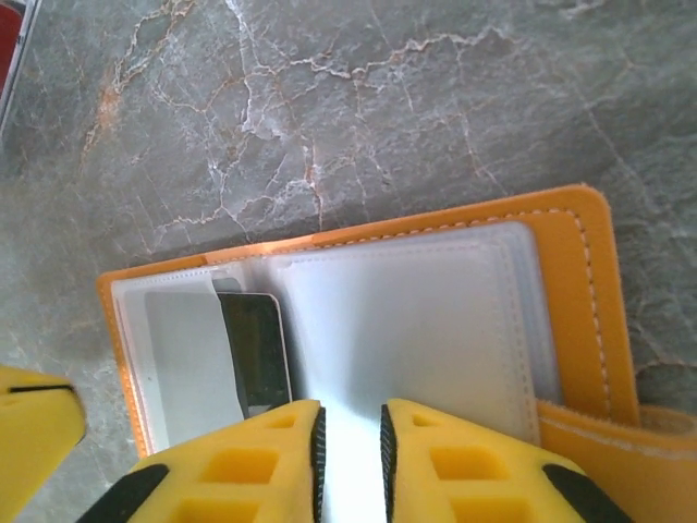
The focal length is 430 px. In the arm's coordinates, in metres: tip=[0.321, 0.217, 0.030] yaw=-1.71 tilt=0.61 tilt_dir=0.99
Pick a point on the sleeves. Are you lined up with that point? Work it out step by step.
Sleeves: at (403, 316)
Spot straight below the gripper: (365, 408)
Error right in the picture ≈ 0.009 m
Error up in the picture ≈ 0.023 m
Picture right, in the arm's axes = (cos(yaw), sin(yaw)) = (cos(-1.71), sin(-1.71)) = (-0.139, -0.990)
Picture up, in the arm's axes = (-sin(yaw), cos(yaw)) = (0.990, -0.139)
Move = error right · picture right + error up · picture up = 0.009 · (-0.139, -0.990) + 0.023 · (0.990, -0.139) = (0.022, -0.012) m
Target = tip + move = (0.321, 0.217) + (0.022, -0.012) = (0.343, 0.205) m
Length of the move = √(0.022² + (-0.012)²) = 0.025 m
Lined up (within 0.02 m)? 0.025 ≥ 0.02, so no
